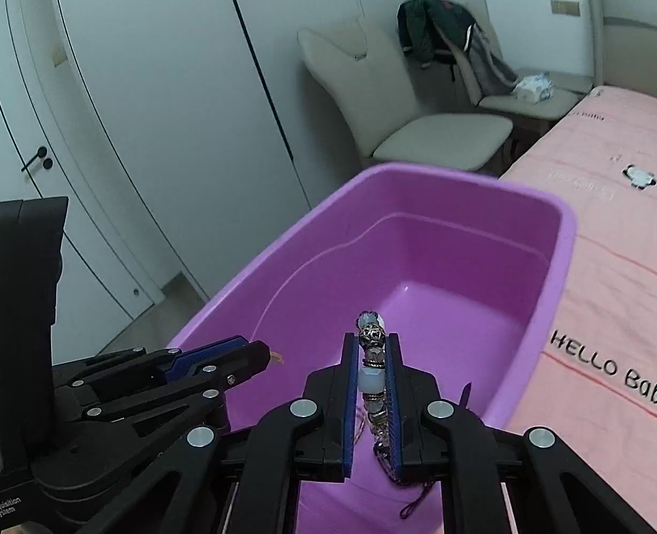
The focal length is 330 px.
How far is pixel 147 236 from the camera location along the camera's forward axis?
1434 mm

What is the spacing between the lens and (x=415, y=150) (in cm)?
91.7

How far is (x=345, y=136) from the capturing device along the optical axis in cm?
120.3

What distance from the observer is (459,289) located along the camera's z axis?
1.362 ft

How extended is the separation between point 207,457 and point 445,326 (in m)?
0.393

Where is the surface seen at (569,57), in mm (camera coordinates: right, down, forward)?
(1261, -1169, 1137)

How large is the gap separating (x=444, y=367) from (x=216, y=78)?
98.7 centimetres

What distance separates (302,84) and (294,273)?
92.7 cm

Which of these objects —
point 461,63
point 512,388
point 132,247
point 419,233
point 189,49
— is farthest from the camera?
point 132,247

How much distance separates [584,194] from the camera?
50.0 centimetres

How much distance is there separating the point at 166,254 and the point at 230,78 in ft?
3.211

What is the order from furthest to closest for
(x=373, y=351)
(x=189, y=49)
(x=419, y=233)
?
(x=189, y=49) → (x=419, y=233) → (x=373, y=351)

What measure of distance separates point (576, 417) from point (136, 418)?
0.389 meters

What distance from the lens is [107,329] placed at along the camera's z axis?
1467mm

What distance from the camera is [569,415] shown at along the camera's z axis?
0.851 feet

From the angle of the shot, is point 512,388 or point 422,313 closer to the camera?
point 512,388

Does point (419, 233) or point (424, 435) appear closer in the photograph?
point (424, 435)

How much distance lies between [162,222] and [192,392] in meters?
0.968

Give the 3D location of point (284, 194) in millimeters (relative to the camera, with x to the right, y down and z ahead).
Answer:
(-163, -262, 1170)

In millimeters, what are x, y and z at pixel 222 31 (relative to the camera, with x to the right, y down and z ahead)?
(-353, -721, 784)

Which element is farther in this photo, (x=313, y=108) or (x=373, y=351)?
(x=313, y=108)

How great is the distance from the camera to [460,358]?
36.7cm

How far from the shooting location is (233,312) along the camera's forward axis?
0.994 ft
